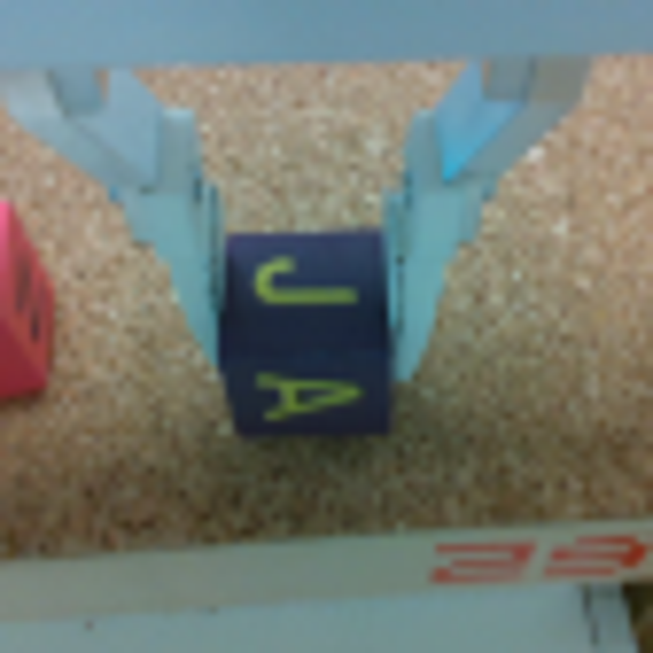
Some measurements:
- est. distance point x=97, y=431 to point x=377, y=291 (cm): 7.9
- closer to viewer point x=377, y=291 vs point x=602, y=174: point x=377, y=291
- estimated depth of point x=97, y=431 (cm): 20.4
